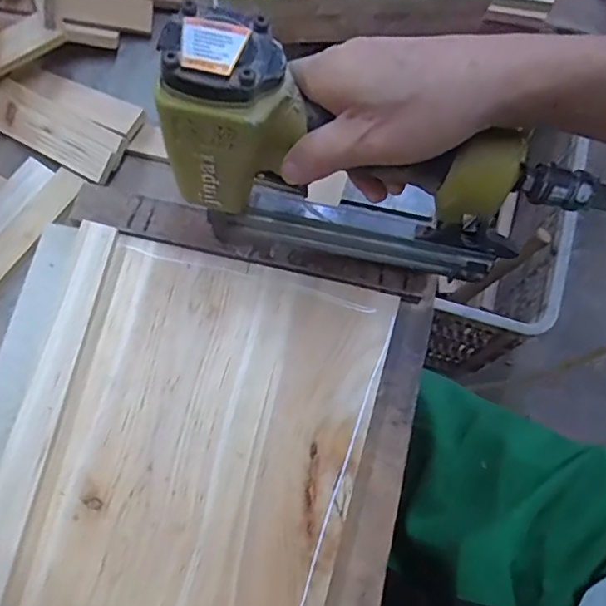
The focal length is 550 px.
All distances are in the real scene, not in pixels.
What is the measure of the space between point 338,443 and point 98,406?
6.70 inches

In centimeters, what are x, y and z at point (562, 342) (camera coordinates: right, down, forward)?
(52.6, 8.1, 112.1)

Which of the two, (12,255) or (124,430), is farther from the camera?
(12,255)

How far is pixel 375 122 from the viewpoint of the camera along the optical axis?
0.267 metres

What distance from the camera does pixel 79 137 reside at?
1.456 feet

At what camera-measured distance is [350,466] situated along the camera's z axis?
1.219 ft

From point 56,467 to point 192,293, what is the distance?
0.153 meters

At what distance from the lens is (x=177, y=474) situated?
36.3 centimetres

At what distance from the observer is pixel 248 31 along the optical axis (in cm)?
27.4

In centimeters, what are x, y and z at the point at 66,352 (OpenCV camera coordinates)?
(-16.9, 3.5, 38.6)

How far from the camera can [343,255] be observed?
0.409 m

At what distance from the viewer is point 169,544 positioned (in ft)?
1.140

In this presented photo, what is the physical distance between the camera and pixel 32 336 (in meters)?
0.389

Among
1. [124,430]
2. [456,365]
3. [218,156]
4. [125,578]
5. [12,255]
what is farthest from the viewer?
[456,365]

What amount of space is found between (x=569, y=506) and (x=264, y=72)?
39.5cm

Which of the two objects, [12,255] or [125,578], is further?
[12,255]

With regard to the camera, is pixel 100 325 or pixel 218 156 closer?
pixel 218 156

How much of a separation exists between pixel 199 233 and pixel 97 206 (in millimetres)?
84

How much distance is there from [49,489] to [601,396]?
3.410 feet

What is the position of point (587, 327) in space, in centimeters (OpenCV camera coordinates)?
(58.4, 5.1, 113.7)

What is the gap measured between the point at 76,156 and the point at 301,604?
14.64 inches

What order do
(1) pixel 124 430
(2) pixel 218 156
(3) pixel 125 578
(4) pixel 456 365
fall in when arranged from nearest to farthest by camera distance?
1. (2) pixel 218 156
2. (3) pixel 125 578
3. (1) pixel 124 430
4. (4) pixel 456 365

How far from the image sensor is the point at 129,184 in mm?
444
